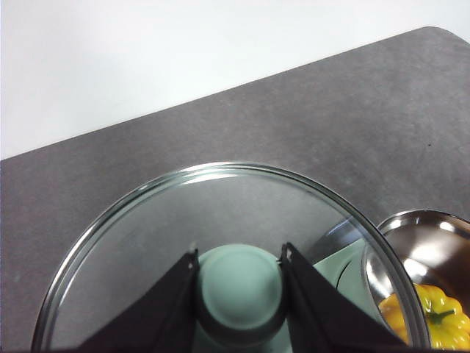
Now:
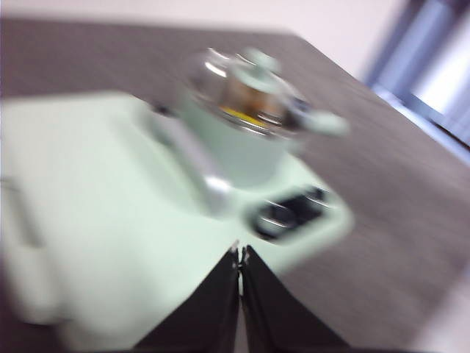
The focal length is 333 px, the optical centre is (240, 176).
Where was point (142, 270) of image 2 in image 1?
out of view
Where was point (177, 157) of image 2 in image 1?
out of view
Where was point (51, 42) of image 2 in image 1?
[169, 150]
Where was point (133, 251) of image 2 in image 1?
out of view
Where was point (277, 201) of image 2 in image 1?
out of view
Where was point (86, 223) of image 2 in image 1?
out of view
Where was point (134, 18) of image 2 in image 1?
[242, 79]
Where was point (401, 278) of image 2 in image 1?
out of view
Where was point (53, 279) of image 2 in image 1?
out of view
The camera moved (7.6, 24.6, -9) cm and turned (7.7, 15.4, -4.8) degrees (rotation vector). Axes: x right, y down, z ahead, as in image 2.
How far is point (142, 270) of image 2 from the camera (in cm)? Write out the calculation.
In image 1: out of view, so can't triangulate
Estimated depth ≈ 25.9 cm
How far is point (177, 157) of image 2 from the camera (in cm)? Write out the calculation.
In image 1: out of view, so can't triangulate
Estimated depth ≈ 33.6 cm
